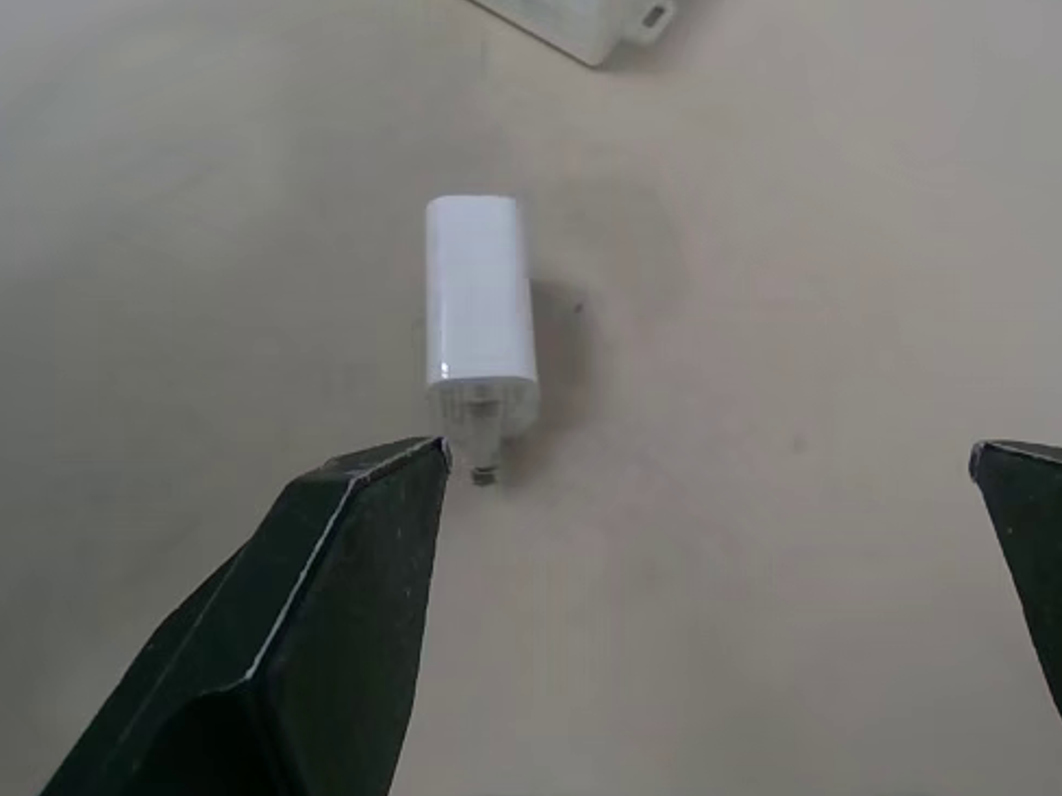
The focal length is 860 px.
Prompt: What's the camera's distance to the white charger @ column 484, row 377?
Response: Looks like 16.7 centimeters.

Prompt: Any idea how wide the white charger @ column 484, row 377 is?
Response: Close to 2.1 centimeters.

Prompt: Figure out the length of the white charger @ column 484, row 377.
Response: Roughly 6.4 centimeters.

